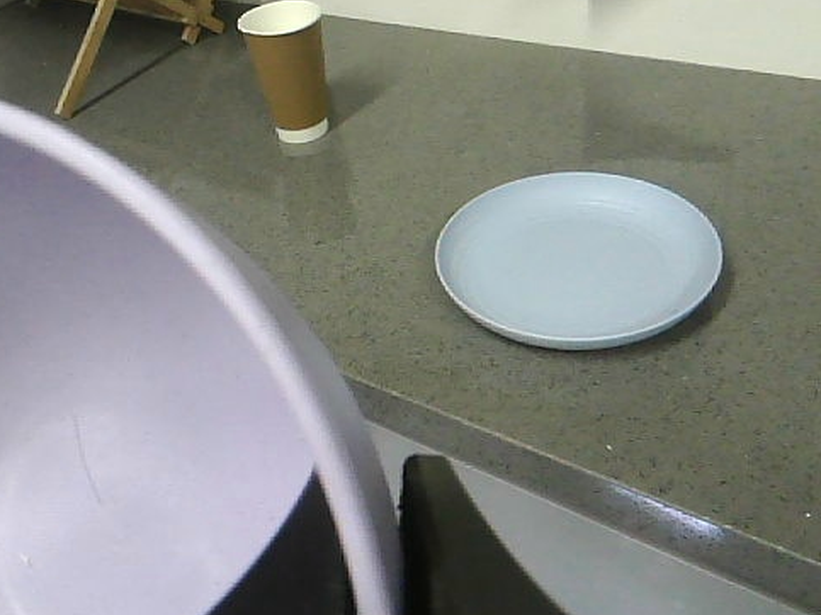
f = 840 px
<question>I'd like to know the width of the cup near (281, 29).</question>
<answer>about 7.2 centimeters</answer>
